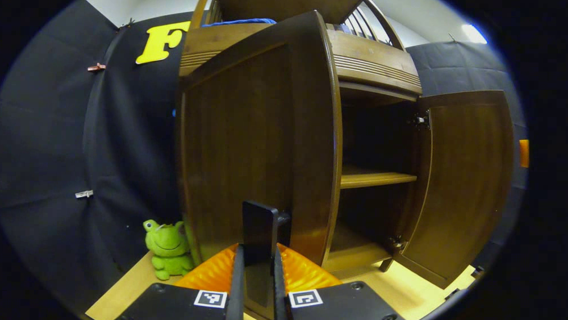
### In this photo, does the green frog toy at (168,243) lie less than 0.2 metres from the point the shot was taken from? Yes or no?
No.

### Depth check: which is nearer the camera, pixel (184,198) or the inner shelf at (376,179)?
Pixel (184,198).

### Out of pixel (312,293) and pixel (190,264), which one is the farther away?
Pixel (190,264).

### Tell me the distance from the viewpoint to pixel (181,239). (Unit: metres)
0.407 metres.

